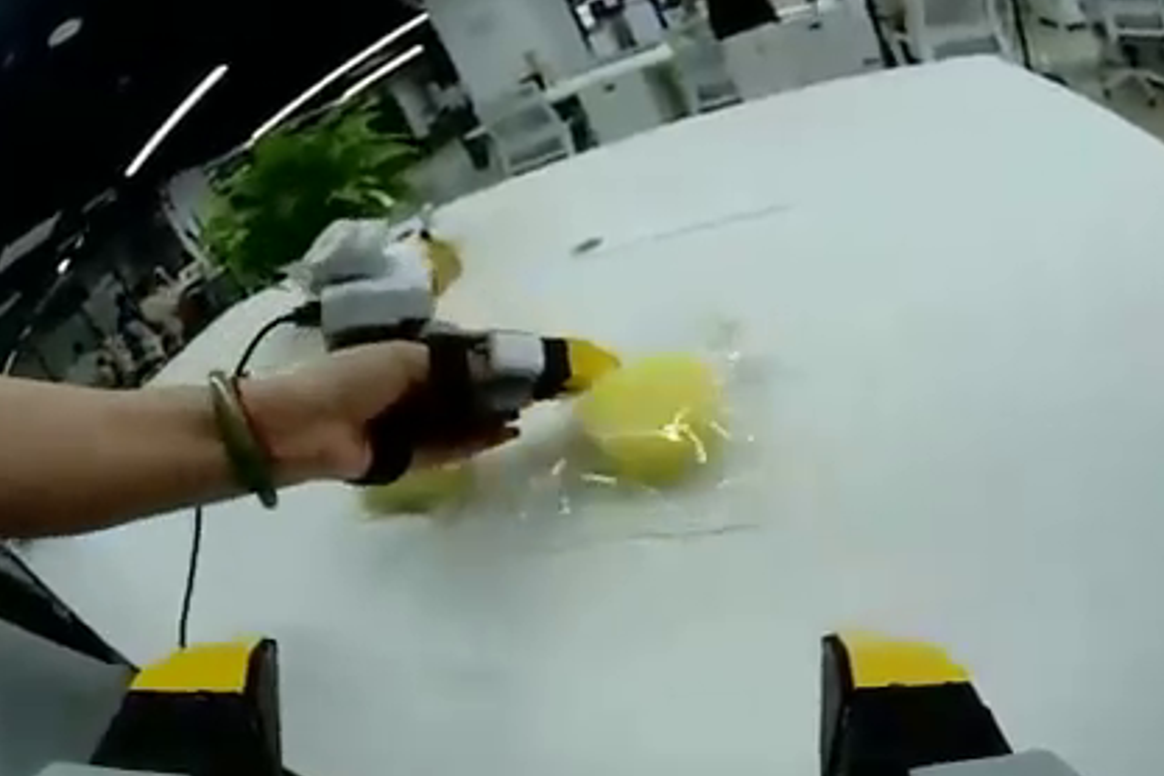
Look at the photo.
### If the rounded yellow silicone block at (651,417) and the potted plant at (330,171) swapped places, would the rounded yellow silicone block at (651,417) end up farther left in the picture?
Yes

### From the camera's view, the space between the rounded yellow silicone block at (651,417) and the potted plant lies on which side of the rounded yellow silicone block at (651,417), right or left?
Left

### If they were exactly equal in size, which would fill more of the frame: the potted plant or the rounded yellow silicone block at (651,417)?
The rounded yellow silicone block

